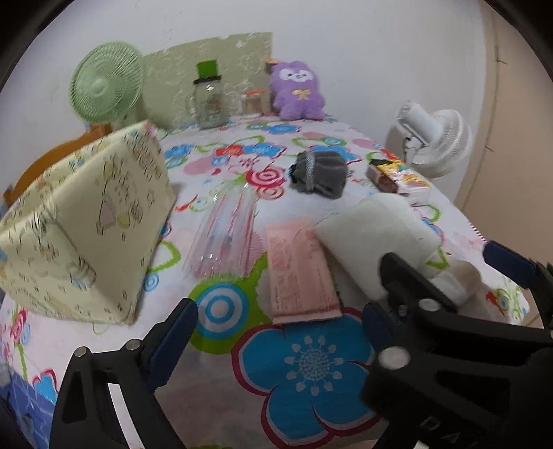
Operator: Tell me the distance from the viewpoint to the point at (131, 203).
a: 12.5 cm
b: 6.5 cm
Robot: a
Operator: ok so the point at (177, 266) and the point at (212, 175), which one is further away from the camera in this shot
a: the point at (177, 266)
b: the point at (212, 175)
Robot: b
Operator: Tell me the distance from the camera to the point at (130, 121).
a: 40.6 cm
b: 24.9 cm
Robot: a
Operator: Depth-wise, the point at (190, 340) or the point at (283, 423): which comes first?
a: the point at (190, 340)
b: the point at (283, 423)
Robot: b
Operator: From the camera, how far is the point at (166, 260)?
a: 15.6 cm
b: 25.4 cm
Robot: a
